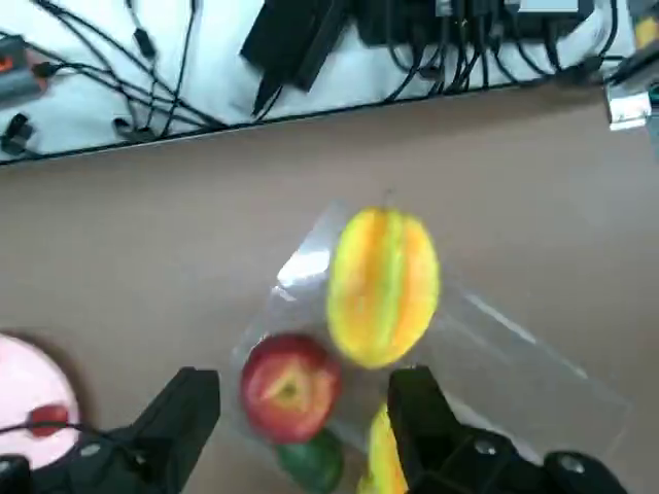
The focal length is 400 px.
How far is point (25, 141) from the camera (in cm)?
43.8
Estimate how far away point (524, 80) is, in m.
0.475
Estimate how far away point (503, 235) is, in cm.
46.3
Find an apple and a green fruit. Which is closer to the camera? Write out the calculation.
Apple: at (291, 376), depth ≈ 28.1 cm
Green fruit: at (314, 462), depth ≈ 35.0 cm
Comparison: 28.1 < 35.0
Closer: apple
